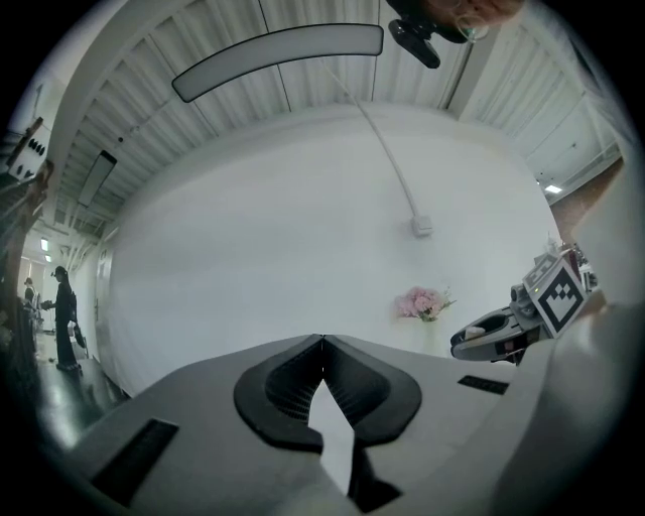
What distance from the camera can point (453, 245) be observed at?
0.621m

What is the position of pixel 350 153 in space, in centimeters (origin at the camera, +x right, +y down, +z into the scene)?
(16.5, -62.6, 79.7)

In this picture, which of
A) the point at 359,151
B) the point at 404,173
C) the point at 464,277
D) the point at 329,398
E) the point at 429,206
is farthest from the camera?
the point at 359,151

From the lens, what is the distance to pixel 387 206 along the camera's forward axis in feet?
2.291

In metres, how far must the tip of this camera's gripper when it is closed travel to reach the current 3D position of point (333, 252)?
0.571

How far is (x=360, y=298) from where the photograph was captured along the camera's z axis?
2.028 ft

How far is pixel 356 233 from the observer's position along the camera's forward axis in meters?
0.682

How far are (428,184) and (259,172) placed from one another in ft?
3.290

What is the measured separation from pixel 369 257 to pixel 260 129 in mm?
1294

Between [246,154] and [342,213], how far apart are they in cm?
84.8

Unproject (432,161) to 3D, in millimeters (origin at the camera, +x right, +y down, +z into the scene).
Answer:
(694, -610, 739)

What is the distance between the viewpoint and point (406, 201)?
695 millimetres

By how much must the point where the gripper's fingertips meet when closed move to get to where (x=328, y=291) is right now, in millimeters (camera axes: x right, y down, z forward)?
(15, 89, 529)

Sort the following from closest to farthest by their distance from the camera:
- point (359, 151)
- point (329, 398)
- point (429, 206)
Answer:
point (329, 398) < point (429, 206) < point (359, 151)

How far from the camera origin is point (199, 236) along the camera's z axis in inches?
30.92

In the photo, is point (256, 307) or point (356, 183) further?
point (356, 183)

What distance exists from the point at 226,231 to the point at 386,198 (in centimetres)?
87.8

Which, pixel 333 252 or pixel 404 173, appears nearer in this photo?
pixel 333 252

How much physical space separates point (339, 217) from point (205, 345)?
3.216ft

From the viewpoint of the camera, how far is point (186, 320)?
67.6 centimetres

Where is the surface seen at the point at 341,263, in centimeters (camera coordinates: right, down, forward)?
(8.1, 2.3, 65.9)

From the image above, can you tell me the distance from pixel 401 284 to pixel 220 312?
881 mm

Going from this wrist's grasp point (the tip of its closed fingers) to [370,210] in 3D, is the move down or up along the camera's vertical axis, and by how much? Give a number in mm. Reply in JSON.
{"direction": "up", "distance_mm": 288}

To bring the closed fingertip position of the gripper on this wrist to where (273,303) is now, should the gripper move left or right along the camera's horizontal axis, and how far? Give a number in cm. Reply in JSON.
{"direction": "left", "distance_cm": 22.8}

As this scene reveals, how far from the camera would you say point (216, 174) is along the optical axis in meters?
0.894

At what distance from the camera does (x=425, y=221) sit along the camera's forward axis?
0.621 metres

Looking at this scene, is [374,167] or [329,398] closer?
[329,398]
